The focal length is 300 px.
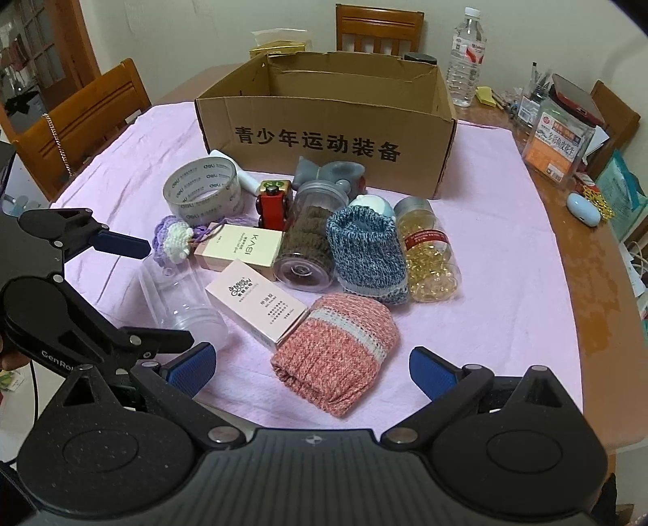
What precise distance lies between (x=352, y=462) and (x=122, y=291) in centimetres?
30.6

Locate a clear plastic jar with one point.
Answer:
(178,295)

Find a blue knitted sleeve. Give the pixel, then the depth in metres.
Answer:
(365, 255), 0.209 metres

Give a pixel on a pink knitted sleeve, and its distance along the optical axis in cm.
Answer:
(336,352), 19.7 cm

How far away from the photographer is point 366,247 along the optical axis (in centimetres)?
20.4

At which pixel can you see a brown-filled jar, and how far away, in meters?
[304,251], 0.238 meters

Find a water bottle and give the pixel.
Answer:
(466,57)

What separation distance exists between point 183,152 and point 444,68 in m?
1.273

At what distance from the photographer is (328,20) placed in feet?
3.303

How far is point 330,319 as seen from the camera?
213 millimetres

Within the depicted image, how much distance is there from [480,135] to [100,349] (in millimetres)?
564

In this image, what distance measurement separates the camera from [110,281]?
280mm

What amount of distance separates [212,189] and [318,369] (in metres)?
0.267

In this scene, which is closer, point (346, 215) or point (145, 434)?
point (145, 434)

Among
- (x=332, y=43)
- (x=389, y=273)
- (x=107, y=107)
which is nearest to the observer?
(x=389, y=273)

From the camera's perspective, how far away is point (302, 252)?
0.237 meters

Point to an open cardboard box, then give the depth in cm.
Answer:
[324, 134], 29.3 cm

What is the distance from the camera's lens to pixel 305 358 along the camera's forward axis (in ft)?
0.644

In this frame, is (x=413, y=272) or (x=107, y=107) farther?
(x=107, y=107)

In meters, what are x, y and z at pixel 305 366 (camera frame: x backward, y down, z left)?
(-0.194, 0.058, 0.005)

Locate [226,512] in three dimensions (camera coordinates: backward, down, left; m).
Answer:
(-0.035, 0.037, 0.014)

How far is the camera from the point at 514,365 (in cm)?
21.0

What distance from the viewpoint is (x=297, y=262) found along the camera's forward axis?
238 mm
